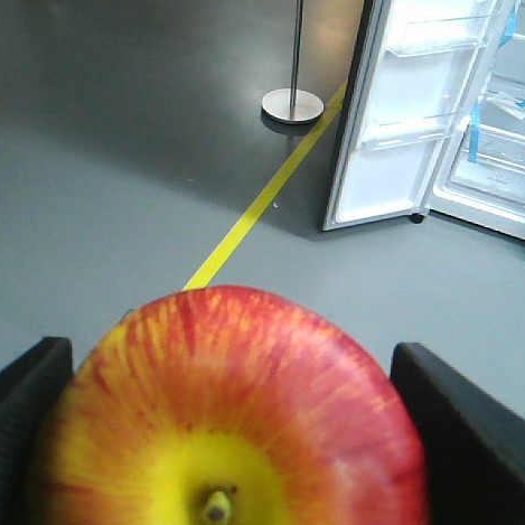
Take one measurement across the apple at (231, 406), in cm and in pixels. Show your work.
Actual span ≈ 6.0 cm
Edges: (54, 406), (403, 406)
Span in the image = 403 - 54 = 349 px
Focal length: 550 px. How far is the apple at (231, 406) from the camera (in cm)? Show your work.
Depth = focal length * actual span / span in the image = 550 * 6.0 / 349 = 9.5 cm
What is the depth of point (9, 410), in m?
0.086
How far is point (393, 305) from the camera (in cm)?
162.6
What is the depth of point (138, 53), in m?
2.782
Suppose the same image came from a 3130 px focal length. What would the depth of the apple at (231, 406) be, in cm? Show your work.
Depth = focal length * actual span / span in the image = 3130 * 6.0 / 349 = 53.8 cm
